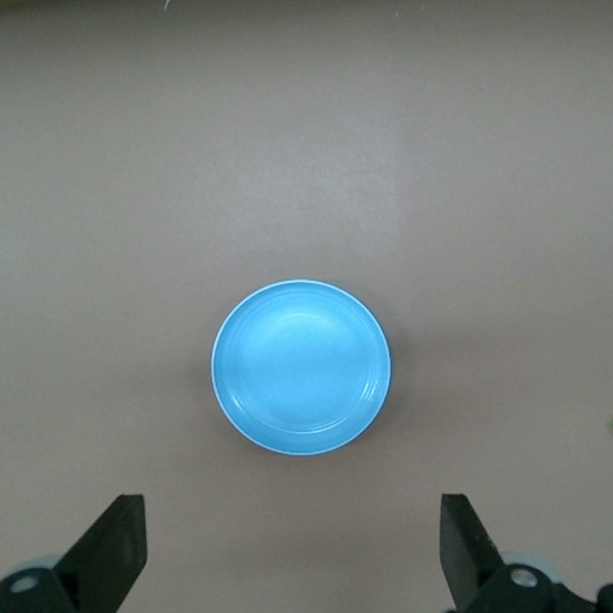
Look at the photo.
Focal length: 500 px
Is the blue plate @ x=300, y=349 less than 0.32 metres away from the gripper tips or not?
no
